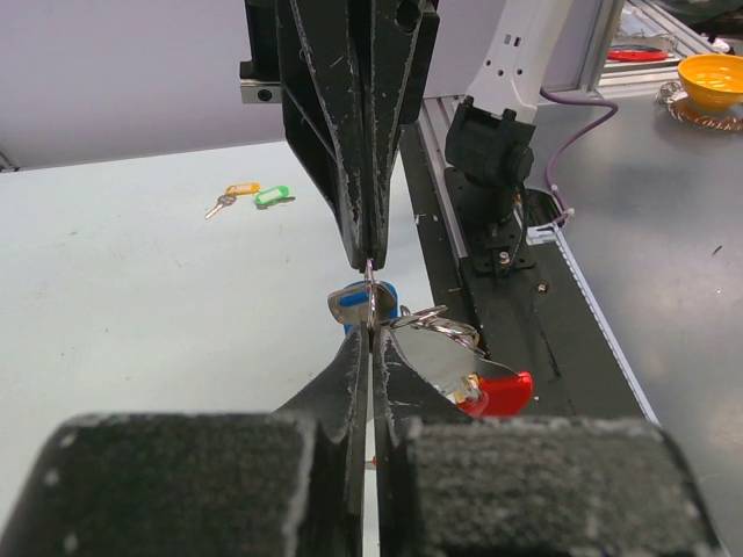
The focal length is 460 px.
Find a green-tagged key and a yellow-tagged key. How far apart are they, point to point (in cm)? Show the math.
Green-tagged key: pixel (276, 194), depth ≈ 63.4 cm
Yellow-tagged key: pixel (249, 188), depth ≈ 65.3 cm
Difference in the image plane ≈ 4.6 cm
Depth difference = 65.3 − 63.4 = 1.9 cm
Straight-line distance = √(difference in the image plane² + depth difference²) = √(4.6² + 1.9²) = 5.0 cm
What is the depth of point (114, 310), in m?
0.52
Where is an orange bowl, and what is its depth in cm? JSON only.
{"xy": [711, 76], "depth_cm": 70.6}
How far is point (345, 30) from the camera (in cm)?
14.7
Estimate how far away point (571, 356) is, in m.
0.44
